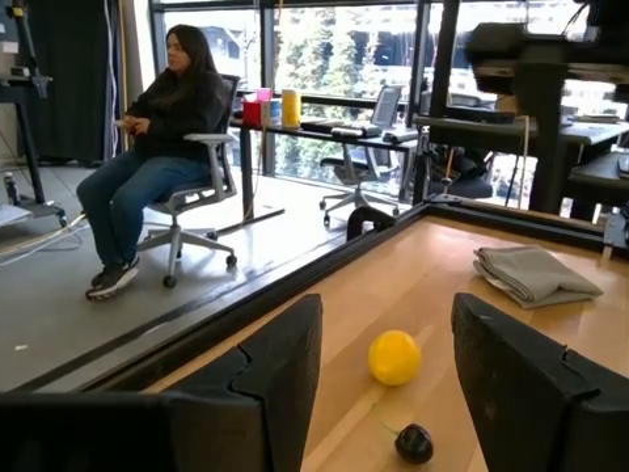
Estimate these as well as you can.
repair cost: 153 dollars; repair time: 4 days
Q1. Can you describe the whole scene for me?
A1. A robot gripper is held over a wooden work surface with a round yellow object, a small dark fruit with a stem and a folded greyish cloth on it. Beyond it, a woman with long dark hair sits in an office chair. Behind her are desks, another chair and large windows with greenery outside.

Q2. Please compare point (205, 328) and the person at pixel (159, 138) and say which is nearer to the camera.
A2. Point (205, 328).

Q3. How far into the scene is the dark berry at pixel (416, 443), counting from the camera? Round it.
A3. Approximately 0.28 m.

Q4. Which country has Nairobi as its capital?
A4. Nairobi is the capital of Kenya.

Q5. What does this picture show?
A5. It shows a gripper above a wooden table with a yellow object, a small dark fruit and a folded cloth, while a person sits in a bright office-like room behind it.

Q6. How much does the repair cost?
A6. The repair costs 153 dollars.

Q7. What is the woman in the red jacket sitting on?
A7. Her top is black; she's on an office chair.

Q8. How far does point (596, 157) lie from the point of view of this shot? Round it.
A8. Approximately 1.02 m.

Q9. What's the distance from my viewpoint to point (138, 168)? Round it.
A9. Approximately 2.09 m.

